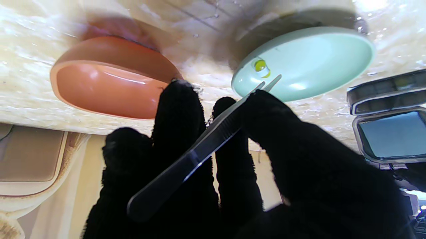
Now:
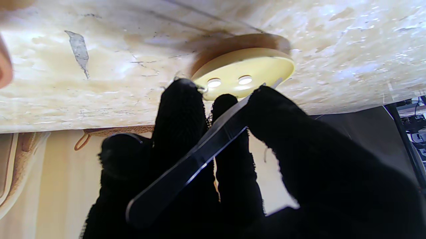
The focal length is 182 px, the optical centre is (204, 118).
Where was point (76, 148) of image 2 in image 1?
hidden
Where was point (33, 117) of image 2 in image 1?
[96, 123]
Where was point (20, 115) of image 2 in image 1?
[90, 121]
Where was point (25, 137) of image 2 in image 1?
[72, 135]
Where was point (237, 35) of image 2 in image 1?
hidden
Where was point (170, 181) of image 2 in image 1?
on the gripper
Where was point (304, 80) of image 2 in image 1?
hidden
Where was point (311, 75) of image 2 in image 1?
hidden
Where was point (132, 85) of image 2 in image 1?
hidden
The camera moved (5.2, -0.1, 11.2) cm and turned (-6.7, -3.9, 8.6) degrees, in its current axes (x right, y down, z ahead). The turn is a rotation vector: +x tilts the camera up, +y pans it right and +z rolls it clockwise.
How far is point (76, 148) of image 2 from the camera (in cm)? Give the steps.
Same point in image 1: hidden, so can't triangulate
Depth by eye ≈ 33.6 cm
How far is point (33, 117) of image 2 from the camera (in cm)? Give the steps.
Same point in image 1: (96, 123)
Lens distortion: small
With the camera's turn undone = (96, 123) rotated by (6.7, 3.9, -8.6) degrees = (113, 117)
Shift in x = 113 − 33 = 80 px
Pixels from centre = 113 − 204 = -91 px
Depth = (focal length × move right − pixels from centre × move ahead) / shift = (182 × 5.2 − (-91) × 11.2) / 80 = (946.4 − (-1019.2)) / 80 = 1965.6 / 80 = 24.6 cm
